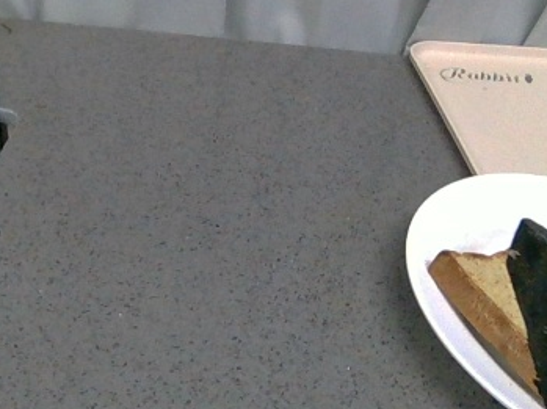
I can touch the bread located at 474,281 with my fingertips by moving 16.1 cm to the right, 19.5 cm down and 19.2 cm forward.
